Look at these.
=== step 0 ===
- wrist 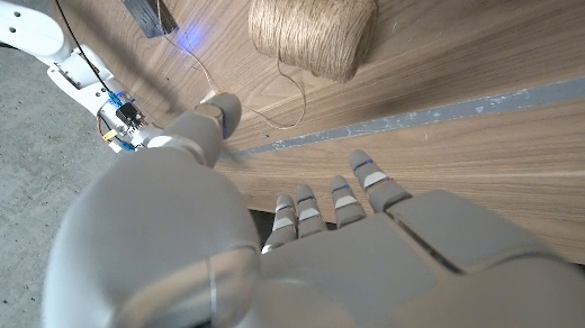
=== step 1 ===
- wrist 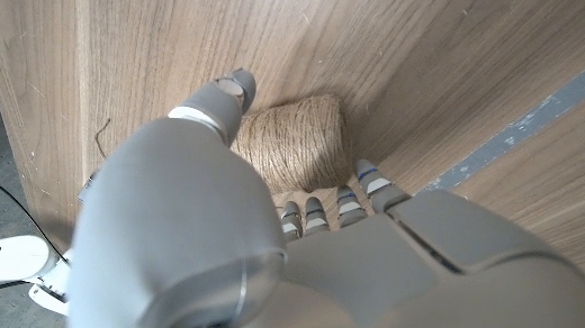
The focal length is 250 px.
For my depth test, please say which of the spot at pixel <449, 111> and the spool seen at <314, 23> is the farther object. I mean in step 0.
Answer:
It's the spot at pixel <449, 111>.
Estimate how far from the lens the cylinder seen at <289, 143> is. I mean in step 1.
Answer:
Estimated at 19.0 cm.
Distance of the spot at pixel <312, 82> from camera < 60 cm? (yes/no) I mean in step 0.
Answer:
Yes
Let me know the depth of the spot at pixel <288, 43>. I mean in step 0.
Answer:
Estimated at 24.1 cm.
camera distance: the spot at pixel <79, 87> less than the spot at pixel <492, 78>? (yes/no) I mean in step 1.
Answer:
No
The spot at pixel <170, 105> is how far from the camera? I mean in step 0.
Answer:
About 61.7 cm from the camera.
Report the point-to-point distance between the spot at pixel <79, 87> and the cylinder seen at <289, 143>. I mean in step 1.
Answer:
Best guess: 25.1 cm.
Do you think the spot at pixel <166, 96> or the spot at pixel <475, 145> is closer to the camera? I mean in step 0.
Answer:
The spot at pixel <475, 145> is closest.
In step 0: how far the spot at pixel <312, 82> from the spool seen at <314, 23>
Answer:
Around 12.4 cm.
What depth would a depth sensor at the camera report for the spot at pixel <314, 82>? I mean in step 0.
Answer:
Somewhere near 34.5 cm.
